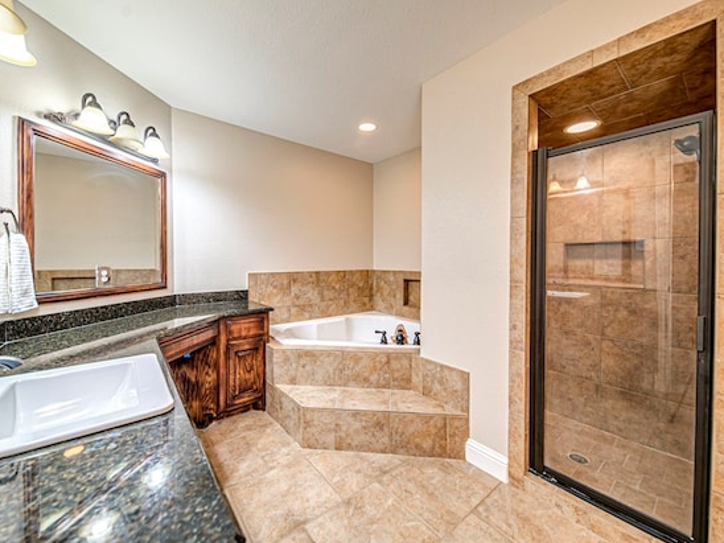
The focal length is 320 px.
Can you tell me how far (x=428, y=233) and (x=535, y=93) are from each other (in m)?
0.95

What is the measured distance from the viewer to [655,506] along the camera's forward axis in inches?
57.2

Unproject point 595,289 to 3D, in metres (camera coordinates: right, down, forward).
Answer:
(1.31, 0.10, 1.81)

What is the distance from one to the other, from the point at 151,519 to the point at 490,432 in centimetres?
181

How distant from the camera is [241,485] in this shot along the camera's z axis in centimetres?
180

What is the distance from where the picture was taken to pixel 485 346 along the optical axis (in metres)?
1.86

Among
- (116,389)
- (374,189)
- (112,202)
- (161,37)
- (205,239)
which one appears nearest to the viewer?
(116,389)

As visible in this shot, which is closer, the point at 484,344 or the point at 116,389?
the point at 116,389

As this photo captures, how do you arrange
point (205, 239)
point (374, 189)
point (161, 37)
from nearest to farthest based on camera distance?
point (161, 37), point (205, 239), point (374, 189)

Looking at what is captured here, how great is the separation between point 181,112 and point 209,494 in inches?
112

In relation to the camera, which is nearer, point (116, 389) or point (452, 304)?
point (116, 389)

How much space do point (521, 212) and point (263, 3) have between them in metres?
1.62

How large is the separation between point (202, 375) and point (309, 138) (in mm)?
2314

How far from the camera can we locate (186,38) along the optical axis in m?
1.72

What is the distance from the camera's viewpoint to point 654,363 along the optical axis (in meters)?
1.69

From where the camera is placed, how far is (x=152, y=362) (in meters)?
1.29

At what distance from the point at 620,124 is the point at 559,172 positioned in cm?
80

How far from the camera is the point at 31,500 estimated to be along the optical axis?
0.56m

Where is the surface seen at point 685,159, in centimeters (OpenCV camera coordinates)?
(138, -48, 137)

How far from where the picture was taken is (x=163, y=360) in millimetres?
1348

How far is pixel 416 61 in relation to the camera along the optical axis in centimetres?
192

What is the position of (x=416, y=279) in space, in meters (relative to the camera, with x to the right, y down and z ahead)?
(0.59, 0.08, 3.46)

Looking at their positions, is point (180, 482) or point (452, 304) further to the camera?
point (452, 304)
